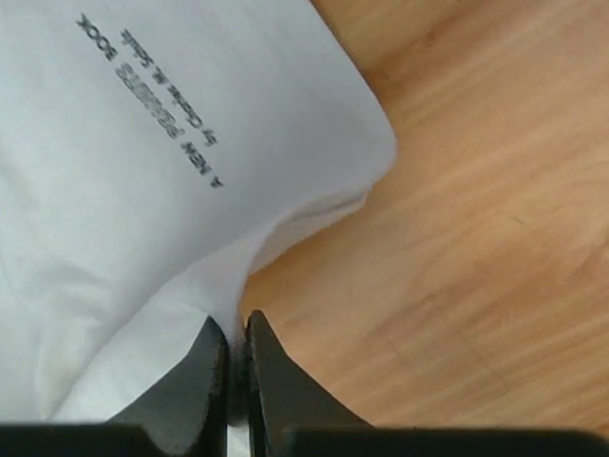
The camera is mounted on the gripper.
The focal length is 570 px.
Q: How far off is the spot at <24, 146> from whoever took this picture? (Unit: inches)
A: 10.0
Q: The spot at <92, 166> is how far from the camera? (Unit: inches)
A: 9.9
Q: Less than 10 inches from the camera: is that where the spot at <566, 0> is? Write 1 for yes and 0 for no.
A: 1
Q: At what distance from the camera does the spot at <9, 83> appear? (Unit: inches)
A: 9.5
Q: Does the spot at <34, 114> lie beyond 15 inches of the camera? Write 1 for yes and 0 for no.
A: 0
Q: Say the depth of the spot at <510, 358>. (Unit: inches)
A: 9.8
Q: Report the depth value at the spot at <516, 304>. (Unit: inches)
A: 9.4
